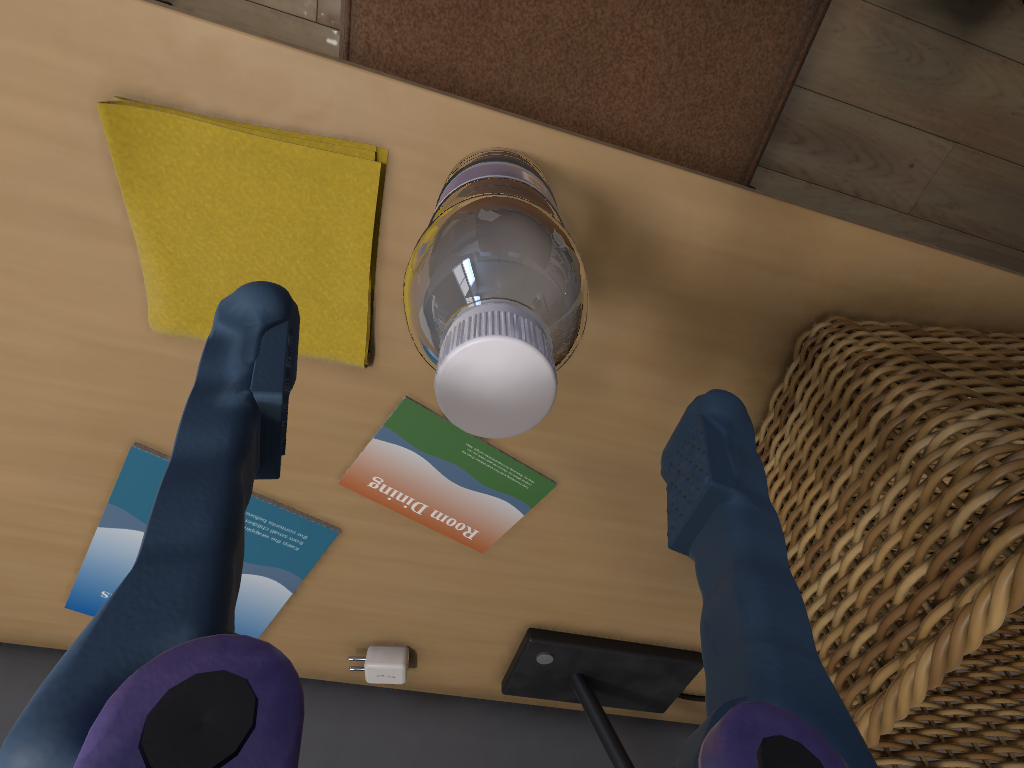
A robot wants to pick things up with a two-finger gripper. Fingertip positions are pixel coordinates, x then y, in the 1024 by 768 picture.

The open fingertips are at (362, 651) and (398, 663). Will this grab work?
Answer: No

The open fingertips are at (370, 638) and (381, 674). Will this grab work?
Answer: Yes

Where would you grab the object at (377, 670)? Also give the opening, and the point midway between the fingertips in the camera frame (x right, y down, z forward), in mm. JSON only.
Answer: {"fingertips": [[345, 647], [413, 666]], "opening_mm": 77, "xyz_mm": [-139, 290, 538]}

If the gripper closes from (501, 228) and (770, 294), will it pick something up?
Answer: No

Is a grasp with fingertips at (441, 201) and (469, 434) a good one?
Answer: Yes

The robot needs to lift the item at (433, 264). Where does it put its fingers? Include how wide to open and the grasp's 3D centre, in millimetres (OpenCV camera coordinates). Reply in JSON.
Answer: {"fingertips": [[405, 331], [586, 330]], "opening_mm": 54, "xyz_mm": [-5, -16, 150]}

